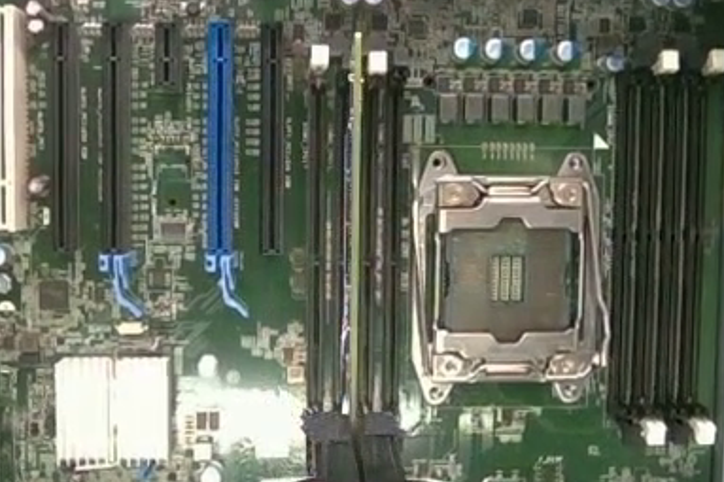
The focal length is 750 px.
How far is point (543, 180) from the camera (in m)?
0.300
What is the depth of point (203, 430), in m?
0.301
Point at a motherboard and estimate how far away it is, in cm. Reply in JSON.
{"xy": [276, 174], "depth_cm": 29.7}
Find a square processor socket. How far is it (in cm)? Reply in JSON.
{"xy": [507, 265], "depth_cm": 30.1}
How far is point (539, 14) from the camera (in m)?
0.299
